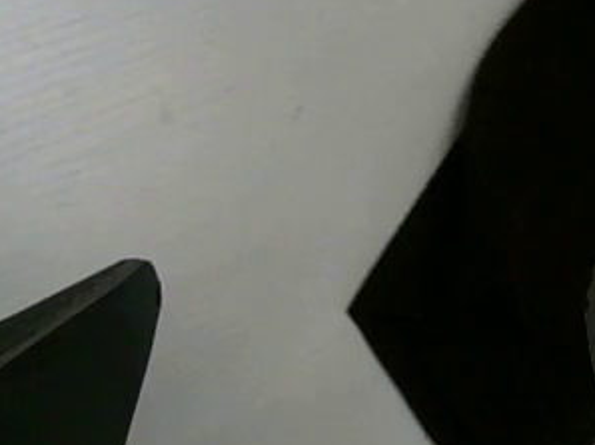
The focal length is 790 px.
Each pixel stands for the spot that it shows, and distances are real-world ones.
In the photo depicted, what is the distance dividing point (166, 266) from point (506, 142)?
0.165 metres

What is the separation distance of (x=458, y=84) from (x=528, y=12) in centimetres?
5.5

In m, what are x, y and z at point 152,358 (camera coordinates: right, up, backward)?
(-0.050, -0.048, -0.288)

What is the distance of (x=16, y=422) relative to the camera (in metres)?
0.104

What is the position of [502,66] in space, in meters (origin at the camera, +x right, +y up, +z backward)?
(0.094, 0.072, -0.351)

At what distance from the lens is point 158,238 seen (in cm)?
28.8

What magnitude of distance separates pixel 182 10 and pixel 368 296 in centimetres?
13.4

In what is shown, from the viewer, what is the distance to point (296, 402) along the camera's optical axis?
31.4cm

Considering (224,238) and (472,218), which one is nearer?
(224,238)

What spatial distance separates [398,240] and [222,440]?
0.349ft

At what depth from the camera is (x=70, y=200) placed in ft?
0.900

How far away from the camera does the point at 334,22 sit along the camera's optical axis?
12.41 inches

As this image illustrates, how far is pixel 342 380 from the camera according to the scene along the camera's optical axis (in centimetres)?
32.3

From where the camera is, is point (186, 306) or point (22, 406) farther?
point (186, 306)

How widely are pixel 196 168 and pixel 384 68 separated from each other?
0.302 ft

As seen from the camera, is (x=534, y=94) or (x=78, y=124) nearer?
(x=78, y=124)

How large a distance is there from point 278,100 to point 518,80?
121 millimetres

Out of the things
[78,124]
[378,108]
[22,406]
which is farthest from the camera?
[378,108]

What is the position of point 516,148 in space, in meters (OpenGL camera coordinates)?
(0.102, 0.035, -0.356)

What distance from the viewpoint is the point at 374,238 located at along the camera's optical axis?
327mm

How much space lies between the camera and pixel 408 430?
0.338m

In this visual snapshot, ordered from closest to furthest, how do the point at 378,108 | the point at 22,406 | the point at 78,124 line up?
the point at 22,406 → the point at 78,124 → the point at 378,108

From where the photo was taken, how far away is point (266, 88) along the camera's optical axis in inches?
11.96
